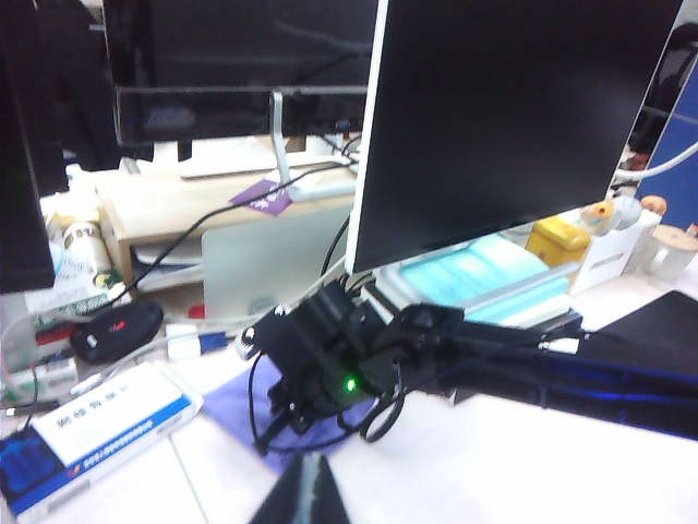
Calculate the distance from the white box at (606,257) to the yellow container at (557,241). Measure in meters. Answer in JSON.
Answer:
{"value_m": 0.164}
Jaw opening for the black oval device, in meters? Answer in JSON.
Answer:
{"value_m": 0.063}
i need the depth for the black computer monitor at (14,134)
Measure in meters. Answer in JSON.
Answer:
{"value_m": 0.335}
